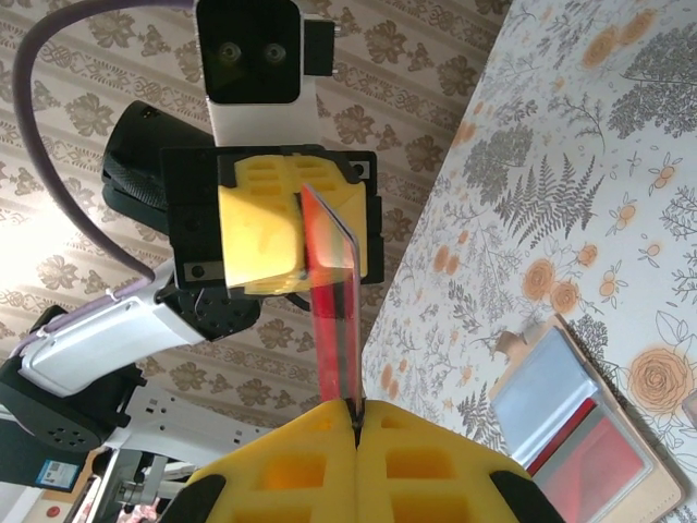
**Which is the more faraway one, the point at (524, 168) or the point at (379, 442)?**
the point at (524, 168)

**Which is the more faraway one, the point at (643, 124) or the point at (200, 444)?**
the point at (200, 444)

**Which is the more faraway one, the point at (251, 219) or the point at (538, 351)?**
the point at (538, 351)

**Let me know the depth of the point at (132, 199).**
The camera is 26cm from the point at (132, 199).

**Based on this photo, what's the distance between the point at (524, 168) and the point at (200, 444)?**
About 48cm, straight-line.

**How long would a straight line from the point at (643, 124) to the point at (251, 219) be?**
Around 35cm, point to point.

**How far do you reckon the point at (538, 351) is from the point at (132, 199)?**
Just about 33cm.

